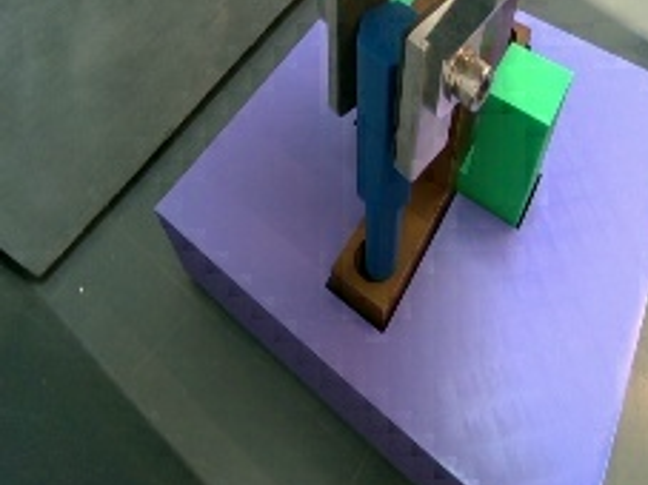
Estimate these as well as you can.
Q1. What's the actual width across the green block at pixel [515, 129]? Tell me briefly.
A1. Around 1.2 in, I'd say.

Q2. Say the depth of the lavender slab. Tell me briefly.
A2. Maybe 7.6 in.

